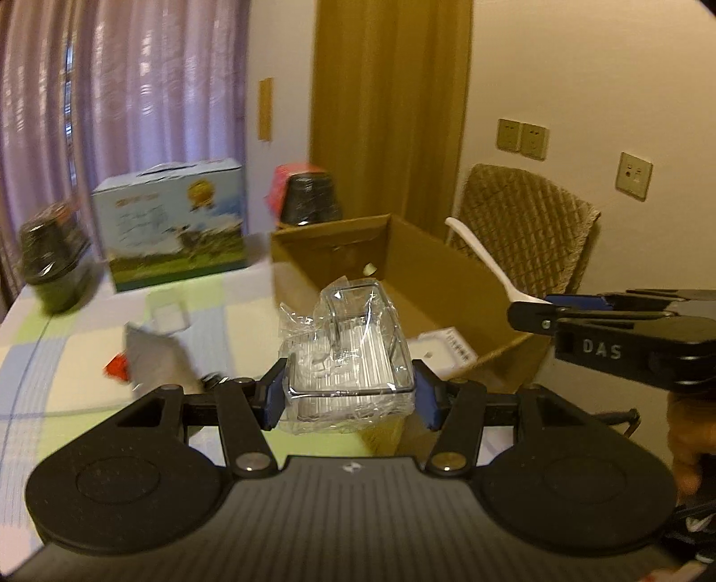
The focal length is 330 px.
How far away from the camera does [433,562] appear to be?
3.5cm

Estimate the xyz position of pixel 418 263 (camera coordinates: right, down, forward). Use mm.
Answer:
(103, -35, 519)

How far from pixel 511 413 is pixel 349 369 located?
0.078 metres

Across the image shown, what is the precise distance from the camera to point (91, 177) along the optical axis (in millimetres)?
1070

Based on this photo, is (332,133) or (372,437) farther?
(332,133)

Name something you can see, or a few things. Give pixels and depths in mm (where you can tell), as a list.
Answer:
- blue milk carton [175, 224]: 520 mm
- spoon [487, 259]
- open cardboard box [403, 251]: 543 mm
- checked tablecloth [67, 372]
- white packet [443, 352]: 366 mm
- quilted chair [528, 224]: 747 mm

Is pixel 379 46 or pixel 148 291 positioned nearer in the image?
pixel 148 291

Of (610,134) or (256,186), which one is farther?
(256,186)

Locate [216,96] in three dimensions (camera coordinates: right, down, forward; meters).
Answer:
(-0.579, -0.809, 1.183)

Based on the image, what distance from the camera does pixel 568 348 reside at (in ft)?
0.425

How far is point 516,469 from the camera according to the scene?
0.173 ft

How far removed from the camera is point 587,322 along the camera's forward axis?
124 mm

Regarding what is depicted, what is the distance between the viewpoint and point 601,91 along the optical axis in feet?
1.661

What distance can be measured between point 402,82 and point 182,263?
0.691 m

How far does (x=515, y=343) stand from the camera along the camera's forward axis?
0.896 feet

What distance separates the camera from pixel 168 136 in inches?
46.28

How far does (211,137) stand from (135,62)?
529 mm

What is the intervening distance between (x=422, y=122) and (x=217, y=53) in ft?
3.148
